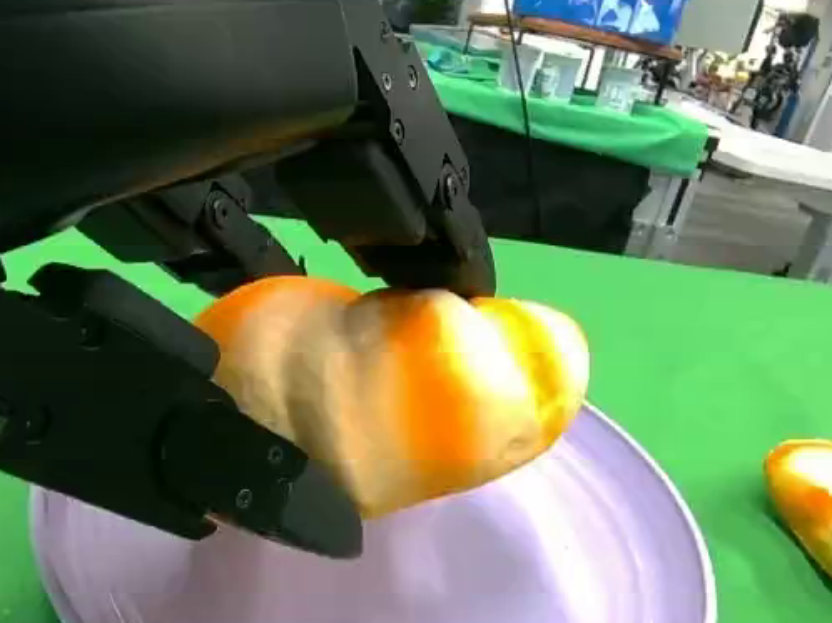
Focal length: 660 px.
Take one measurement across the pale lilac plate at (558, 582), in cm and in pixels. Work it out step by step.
Real size ≈ 17.7 cm
Edges: (37, 553), (707, 553)
Size in the image = 707 - 37 = 670 px
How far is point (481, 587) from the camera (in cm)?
19.2
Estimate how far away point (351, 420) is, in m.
0.125
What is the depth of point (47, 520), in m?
0.156
